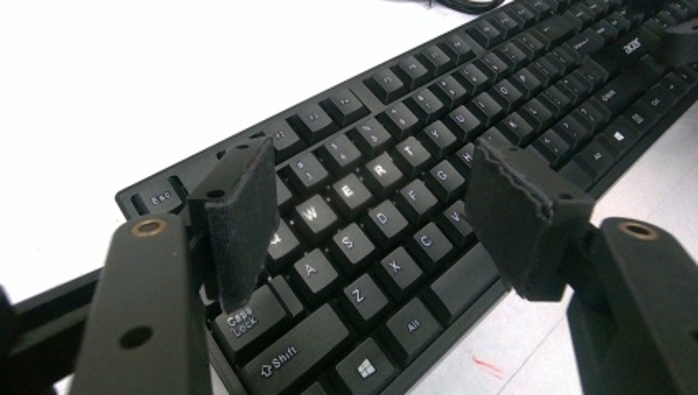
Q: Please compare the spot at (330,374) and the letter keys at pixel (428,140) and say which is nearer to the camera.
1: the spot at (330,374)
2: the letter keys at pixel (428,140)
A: 1
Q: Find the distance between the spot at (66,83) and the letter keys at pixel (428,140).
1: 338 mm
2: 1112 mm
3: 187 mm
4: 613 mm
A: 3
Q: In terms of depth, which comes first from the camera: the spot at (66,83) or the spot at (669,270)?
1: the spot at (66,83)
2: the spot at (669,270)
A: 2
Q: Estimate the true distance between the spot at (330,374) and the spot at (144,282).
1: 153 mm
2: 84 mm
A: 2
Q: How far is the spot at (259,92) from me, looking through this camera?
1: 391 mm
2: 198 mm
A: 2
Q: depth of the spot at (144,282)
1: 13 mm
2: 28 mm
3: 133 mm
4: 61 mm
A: 4
